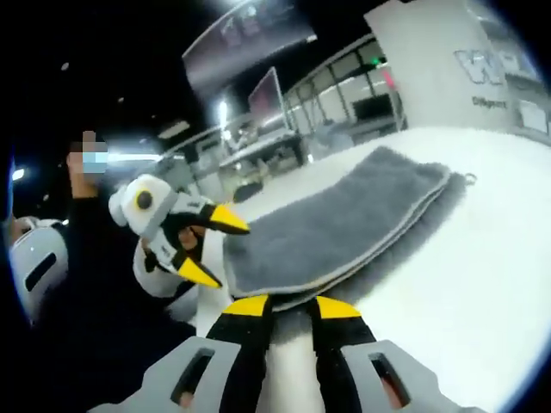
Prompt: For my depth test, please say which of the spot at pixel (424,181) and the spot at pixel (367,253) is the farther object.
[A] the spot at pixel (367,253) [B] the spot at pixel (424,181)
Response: B

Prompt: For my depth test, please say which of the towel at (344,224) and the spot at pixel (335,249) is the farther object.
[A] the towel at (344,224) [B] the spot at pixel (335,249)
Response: A

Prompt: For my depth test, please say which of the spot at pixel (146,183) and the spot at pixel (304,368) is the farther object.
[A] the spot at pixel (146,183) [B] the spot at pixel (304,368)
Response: A

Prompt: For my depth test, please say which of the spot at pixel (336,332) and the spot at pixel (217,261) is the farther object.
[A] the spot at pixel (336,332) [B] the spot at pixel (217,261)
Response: B

